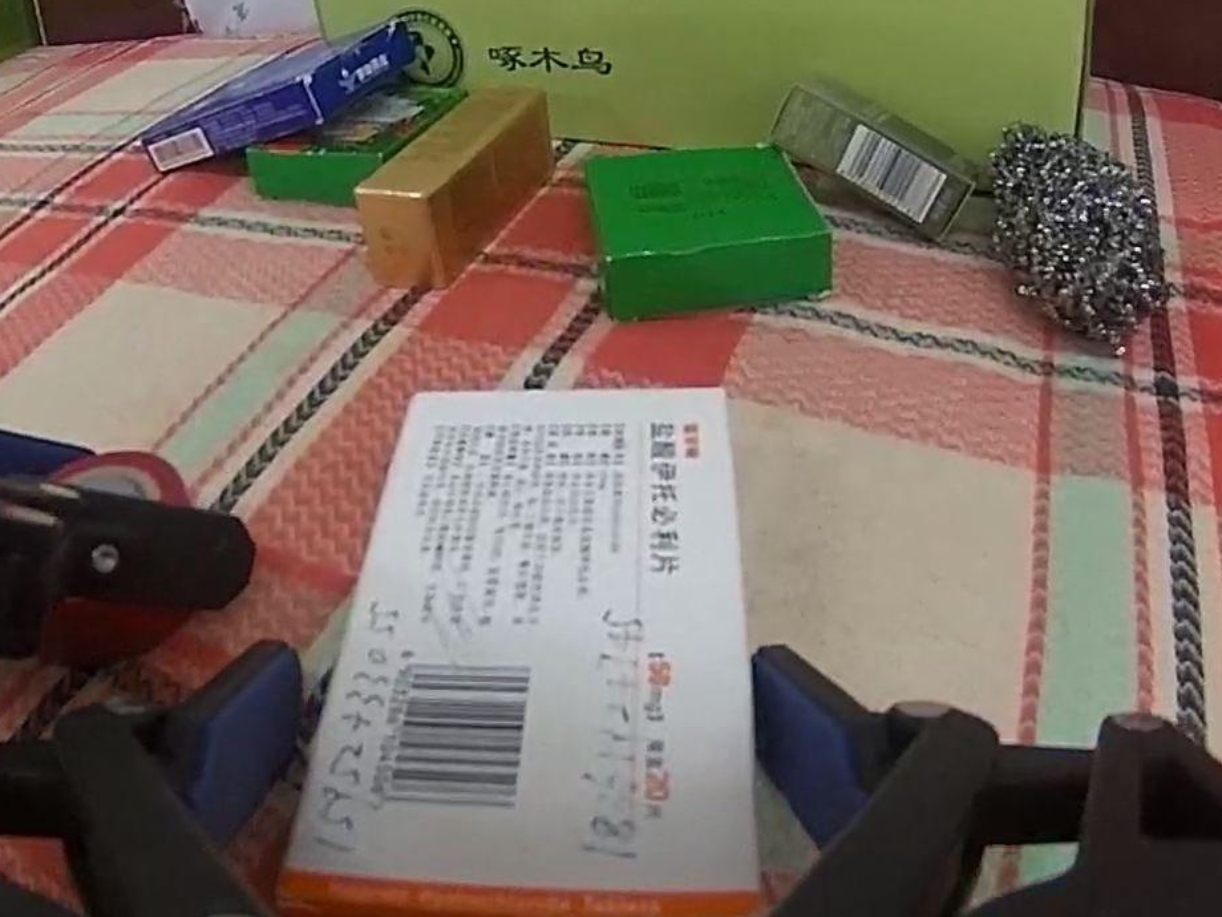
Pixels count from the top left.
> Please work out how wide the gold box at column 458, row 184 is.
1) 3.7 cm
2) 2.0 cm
1
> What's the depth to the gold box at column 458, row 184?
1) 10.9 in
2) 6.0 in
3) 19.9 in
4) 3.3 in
1
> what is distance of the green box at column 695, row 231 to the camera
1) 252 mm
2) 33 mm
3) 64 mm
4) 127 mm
1
